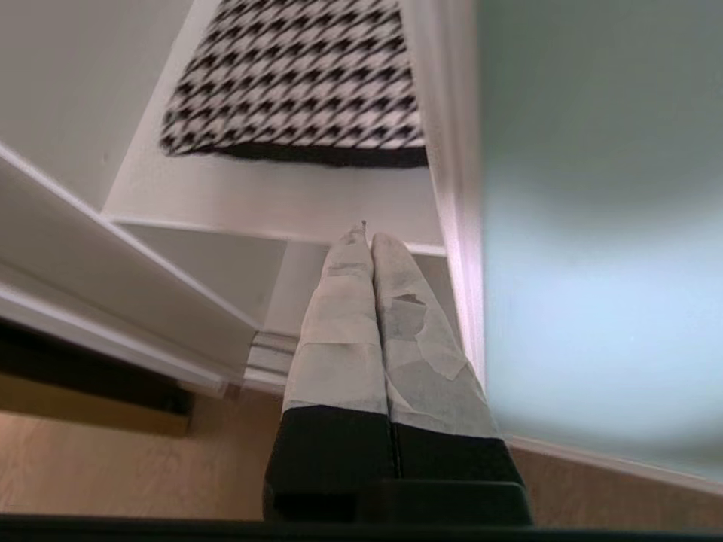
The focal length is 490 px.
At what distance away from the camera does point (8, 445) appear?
3.470ft

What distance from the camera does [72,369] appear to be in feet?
2.469

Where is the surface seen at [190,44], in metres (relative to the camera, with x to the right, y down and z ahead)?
(-0.217, -0.286, 0.596)

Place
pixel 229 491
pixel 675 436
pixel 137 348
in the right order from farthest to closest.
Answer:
pixel 229 491 > pixel 137 348 > pixel 675 436

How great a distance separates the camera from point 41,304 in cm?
48.9

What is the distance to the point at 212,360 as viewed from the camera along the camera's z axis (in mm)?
816

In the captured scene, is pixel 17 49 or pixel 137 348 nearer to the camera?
pixel 17 49

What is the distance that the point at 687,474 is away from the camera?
2.400ft

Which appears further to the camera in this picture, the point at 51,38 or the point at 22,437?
the point at 22,437

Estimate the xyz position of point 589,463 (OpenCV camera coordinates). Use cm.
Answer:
(36.6, 31.2, 80.9)

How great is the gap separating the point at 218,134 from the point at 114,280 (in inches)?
10.95

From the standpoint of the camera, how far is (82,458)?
1006mm

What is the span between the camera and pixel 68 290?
20.42 inches

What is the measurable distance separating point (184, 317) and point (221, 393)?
0.259 meters

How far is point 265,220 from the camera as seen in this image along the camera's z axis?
1.535ft

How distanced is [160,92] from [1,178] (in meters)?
0.215

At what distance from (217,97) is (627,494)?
2.730ft

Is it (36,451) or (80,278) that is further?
(36,451)

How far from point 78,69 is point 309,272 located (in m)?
0.571

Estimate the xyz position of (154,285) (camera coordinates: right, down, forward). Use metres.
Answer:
(-0.292, 0.021, 0.662)

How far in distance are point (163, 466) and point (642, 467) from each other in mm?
857

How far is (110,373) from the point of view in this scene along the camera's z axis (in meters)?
0.839

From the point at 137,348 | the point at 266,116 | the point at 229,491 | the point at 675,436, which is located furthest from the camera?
the point at 229,491
